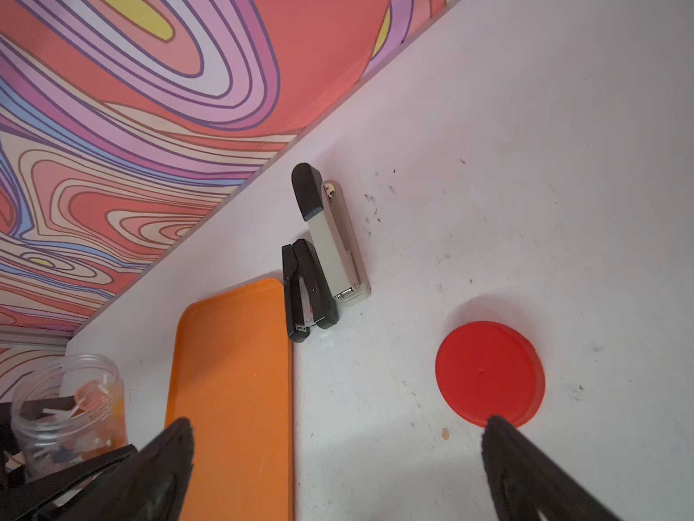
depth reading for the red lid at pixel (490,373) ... 8.5 inches
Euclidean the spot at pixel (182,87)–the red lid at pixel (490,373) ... 18.2 inches
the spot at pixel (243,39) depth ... 14.5 inches
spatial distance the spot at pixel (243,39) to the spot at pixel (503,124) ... 12.5 inches
